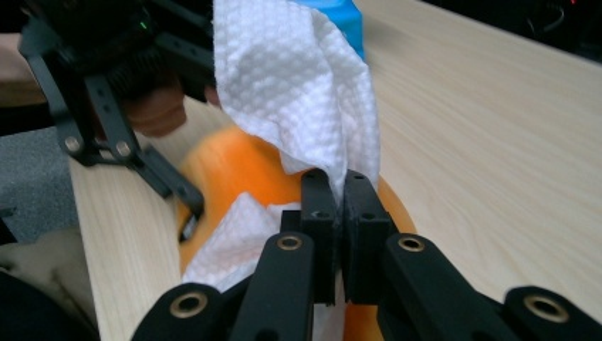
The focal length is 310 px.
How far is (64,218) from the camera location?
104.4 centimetres

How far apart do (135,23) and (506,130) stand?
0.333m

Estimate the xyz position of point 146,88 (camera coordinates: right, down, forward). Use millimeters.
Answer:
(-97, -52, 195)

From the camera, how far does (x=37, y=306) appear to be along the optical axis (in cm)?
25.6

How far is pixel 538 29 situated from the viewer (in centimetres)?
145.5

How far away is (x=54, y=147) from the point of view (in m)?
1.289

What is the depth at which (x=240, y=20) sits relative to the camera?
9.6 cm

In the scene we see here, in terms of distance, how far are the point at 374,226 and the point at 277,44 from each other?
0.061 meters

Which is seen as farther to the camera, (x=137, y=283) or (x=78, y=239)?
(x=78, y=239)

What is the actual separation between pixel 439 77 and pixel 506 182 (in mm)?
173

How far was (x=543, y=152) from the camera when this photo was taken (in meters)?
0.287

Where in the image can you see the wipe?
(290, 93)

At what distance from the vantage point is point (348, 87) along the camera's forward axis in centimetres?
12.0

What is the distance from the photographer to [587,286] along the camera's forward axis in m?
0.201

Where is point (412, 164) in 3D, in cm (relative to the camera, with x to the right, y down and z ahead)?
(10.1, -0.6, 28.0)

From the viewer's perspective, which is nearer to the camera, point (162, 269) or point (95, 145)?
point (95, 145)

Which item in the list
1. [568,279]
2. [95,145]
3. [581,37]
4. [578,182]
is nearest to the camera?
[95,145]

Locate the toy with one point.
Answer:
(234, 171)

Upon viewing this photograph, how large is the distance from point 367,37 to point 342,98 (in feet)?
1.283
